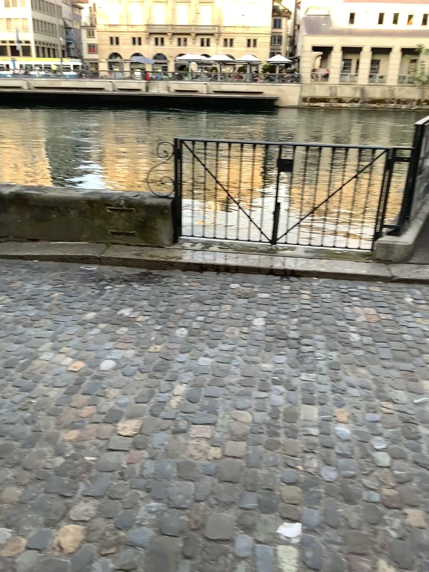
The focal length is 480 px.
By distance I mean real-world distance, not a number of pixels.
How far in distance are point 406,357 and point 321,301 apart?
3.08 ft

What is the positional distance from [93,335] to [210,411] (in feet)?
3.76

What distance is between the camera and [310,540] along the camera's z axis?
1688 mm

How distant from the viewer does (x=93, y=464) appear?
6.66 ft

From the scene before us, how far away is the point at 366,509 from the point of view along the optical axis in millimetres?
1825

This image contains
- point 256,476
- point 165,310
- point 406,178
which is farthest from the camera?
point 406,178

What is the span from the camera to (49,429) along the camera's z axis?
2258 millimetres

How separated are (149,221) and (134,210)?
0.19 meters

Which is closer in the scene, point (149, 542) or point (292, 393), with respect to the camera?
point (149, 542)

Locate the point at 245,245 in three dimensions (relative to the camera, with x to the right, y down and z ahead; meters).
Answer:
(0.31, -0.39, 4.79)

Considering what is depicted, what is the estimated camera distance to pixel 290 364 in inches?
112

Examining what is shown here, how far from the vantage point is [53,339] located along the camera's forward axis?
3.11m

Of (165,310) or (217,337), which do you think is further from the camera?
(165,310)

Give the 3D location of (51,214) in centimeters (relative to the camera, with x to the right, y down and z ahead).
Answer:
(-167, -71, 487)

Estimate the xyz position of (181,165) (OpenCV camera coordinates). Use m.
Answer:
(-0.35, -1.19, 4.78)

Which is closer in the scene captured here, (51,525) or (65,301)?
(51,525)

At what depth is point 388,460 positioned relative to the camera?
2078 mm

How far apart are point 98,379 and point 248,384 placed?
0.84 m

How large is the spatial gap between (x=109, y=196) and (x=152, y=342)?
7.13ft

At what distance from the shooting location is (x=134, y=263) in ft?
14.9

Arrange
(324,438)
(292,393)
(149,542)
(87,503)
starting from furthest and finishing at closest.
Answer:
1. (292,393)
2. (324,438)
3. (87,503)
4. (149,542)

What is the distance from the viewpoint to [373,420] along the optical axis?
2350mm

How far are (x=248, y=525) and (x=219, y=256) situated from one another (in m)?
3.08
